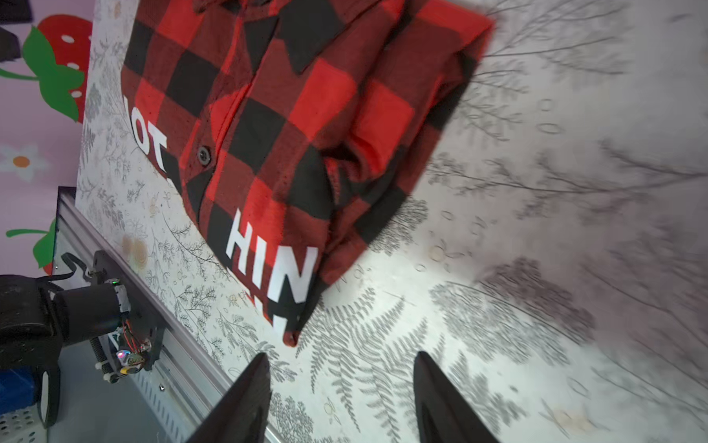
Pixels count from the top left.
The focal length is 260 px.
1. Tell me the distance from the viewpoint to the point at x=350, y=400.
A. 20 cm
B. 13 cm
A
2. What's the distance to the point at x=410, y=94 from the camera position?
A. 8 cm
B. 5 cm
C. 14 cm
C
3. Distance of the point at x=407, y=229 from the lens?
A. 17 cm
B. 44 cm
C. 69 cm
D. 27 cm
A
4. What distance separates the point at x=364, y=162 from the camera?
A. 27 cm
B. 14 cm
B
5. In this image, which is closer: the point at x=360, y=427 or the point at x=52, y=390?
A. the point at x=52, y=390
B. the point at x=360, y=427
B
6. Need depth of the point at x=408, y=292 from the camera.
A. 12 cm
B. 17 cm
B
